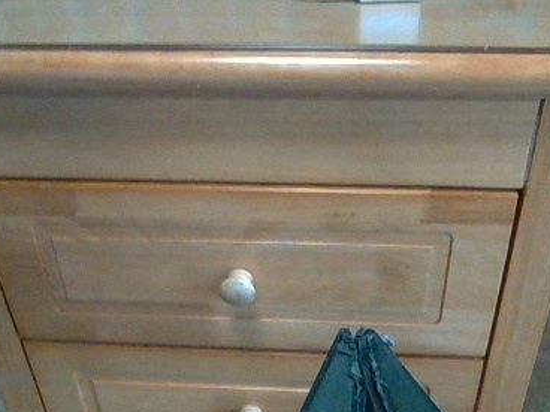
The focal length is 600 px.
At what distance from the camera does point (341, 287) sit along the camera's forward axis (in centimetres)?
42.8

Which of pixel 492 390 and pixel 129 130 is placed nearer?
pixel 129 130

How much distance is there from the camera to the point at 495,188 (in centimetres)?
38.3

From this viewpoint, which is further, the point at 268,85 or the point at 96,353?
the point at 96,353

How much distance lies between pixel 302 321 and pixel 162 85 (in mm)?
204

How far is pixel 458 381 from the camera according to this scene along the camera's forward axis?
0.468 meters

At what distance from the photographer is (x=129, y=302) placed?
455 mm

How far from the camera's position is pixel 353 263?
0.416 meters

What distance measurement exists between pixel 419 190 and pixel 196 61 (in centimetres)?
16.2

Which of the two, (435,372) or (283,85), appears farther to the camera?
(435,372)

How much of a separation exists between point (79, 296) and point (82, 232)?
6.0 cm

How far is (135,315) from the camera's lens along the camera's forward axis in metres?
0.461

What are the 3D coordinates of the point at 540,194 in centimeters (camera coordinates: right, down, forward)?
(17.1, -0.7, 37.8)

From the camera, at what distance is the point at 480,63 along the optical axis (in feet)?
1.086

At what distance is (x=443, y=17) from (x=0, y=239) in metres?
0.348

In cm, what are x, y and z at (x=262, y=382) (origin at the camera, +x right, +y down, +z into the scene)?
(-1.0, 14.5, 48.8)

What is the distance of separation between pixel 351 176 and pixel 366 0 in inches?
5.70

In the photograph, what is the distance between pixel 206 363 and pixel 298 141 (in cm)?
21.1

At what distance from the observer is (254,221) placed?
40.6 centimetres

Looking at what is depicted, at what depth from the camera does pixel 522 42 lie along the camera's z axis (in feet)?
1.125

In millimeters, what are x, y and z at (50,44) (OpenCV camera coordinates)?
(-134, -97, 358)
